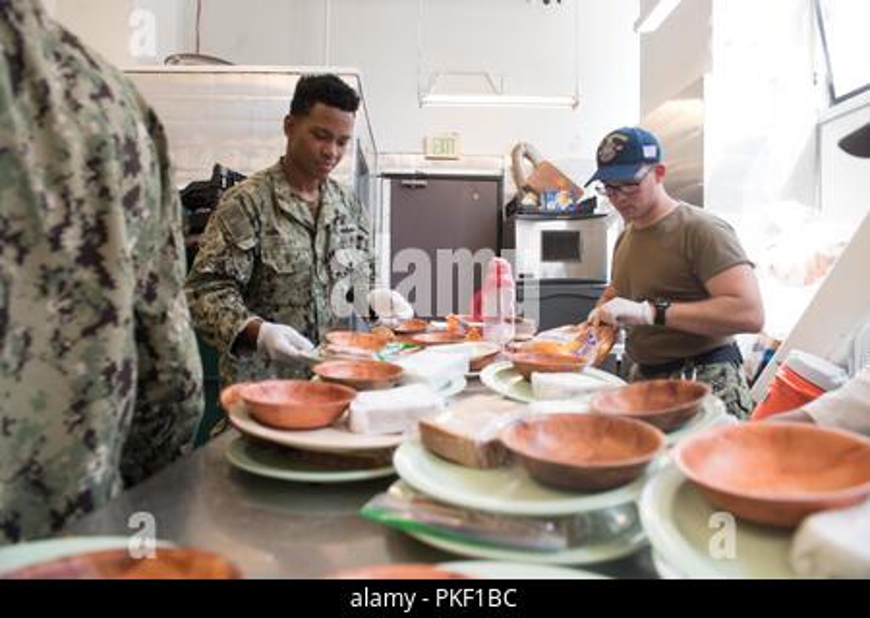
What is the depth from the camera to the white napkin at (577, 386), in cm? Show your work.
Edges: (531, 385), (614, 385)
Real size parallel to the image plane ≈ 16.3 cm
Size in the image = 614 − 531 = 83 px
Focal length ≈ 570 px
Distance = focal length × real size / size in the image = 570 × 16.3 / 83 = 111.9 cm
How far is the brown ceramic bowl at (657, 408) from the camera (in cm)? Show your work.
Edges: (589, 404), (703, 404)
Real size parallel to the image plane ≈ 17.6 cm
Size in the image = 703 − 589 = 114 px
Distance = focal length × real size / size in the image = 570 × 17.6 / 114 = 88.0 cm
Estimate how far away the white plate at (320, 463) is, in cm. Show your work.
Edges: (225, 454), (392, 475)
Real size parallel to the image plane ≈ 23.0 cm
Size in the image = √((392 − 225)² + (475 − 454)²) = 168 px
Distance = focal length × real size / size in the image = 570 × 23.0 / 168 = 78.0 cm
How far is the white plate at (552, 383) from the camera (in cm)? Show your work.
Edges: (481, 371), (625, 383)
Real size parallel to the image plane ≈ 32.5 cm
Size in the image = √((625 − 481)² + (383 − 371)²) = 144 px
Distance = focal length × real size / size in the image = 570 × 32.5 / 144 = 128.6 cm
